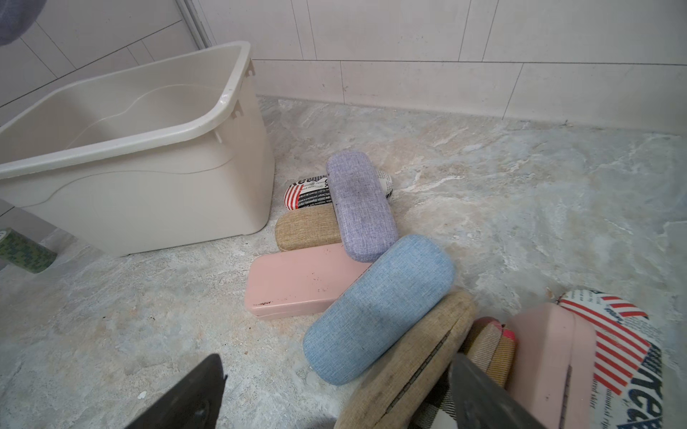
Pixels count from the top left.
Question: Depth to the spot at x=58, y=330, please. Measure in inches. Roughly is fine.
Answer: The depth is 13 in.

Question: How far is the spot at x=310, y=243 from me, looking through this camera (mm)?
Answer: The camera is 304 mm from the spot at x=310, y=243.

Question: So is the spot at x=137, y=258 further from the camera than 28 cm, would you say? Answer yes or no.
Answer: yes

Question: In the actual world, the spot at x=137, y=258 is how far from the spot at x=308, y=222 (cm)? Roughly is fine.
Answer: About 30 cm, straight-line.

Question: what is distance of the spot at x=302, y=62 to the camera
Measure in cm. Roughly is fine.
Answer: Around 54 cm.

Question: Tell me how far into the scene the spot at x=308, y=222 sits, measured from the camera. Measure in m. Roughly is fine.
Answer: 0.31 m.

